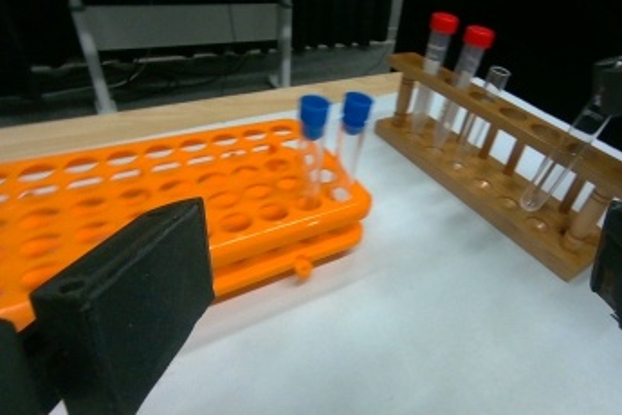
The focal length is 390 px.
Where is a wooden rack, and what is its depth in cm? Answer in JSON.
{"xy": [556, 231], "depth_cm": 31.1}
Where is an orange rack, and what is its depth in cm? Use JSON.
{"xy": [60, 199], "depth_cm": 21.8}
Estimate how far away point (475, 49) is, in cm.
31.5
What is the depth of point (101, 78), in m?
1.437
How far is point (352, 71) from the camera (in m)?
2.253
